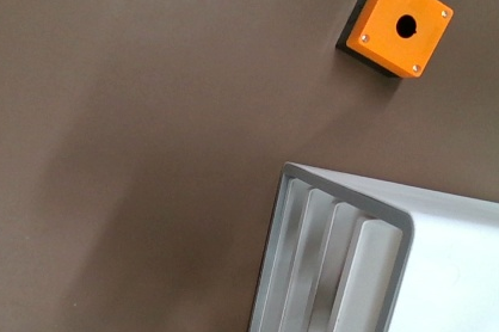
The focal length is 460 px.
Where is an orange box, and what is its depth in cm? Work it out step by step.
Pixel: (396, 23)
Edges: (356, 5), (435, 46)
Size in pixels = √((435 − 356)² + (46 − 5)²) = 89 px
Real size ≈ 9.3 cm
Distance = focal length × real size / size in pixels = 460 × 9.3 / 89 = 48.1 cm
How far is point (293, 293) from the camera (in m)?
0.45
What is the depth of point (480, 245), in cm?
27.7
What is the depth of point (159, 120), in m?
0.50
